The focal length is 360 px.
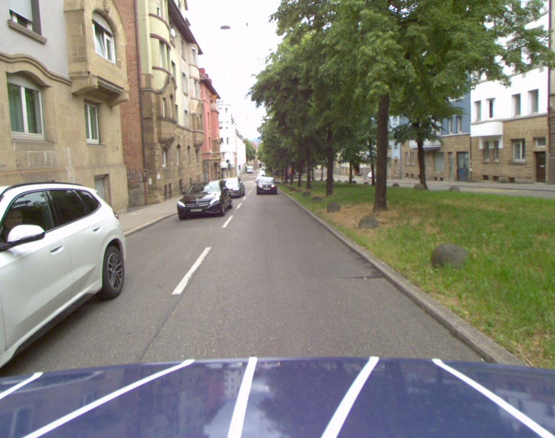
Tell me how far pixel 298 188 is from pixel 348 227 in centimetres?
1073

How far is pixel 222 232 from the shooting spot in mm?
10347

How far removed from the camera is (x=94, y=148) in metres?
13.6

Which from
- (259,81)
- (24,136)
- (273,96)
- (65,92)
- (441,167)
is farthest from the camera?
(441,167)

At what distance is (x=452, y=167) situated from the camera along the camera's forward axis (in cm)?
3444

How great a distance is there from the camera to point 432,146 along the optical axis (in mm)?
38178

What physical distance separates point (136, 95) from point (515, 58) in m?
18.8

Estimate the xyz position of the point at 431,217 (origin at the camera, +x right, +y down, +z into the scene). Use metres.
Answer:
(2.94, -0.06, 7.22)

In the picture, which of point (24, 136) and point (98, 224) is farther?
point (24, 136)

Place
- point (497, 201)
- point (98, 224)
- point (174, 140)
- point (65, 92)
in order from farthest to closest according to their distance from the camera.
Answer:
point (174, 140) > point (65, 92) > point (497, 201) > point (98, 224)

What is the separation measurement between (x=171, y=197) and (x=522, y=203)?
21.4 metres

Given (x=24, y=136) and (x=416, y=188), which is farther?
(x=416, y=188)

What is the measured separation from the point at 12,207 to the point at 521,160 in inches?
1168

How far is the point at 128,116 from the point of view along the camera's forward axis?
819 inches

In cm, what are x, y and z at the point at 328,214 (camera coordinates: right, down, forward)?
(120, -15, 911)

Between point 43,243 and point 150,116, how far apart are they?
19367 mm

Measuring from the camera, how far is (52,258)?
3.49 meters

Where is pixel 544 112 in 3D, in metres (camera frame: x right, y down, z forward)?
(16.58, -6.79, 23.10)

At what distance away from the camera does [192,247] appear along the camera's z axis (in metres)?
8.60

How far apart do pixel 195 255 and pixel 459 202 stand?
20.9 ft

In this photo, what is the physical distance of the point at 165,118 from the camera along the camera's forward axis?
21.8 metres

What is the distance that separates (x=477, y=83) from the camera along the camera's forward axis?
27.7m

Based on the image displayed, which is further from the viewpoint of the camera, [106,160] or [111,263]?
[106,160]
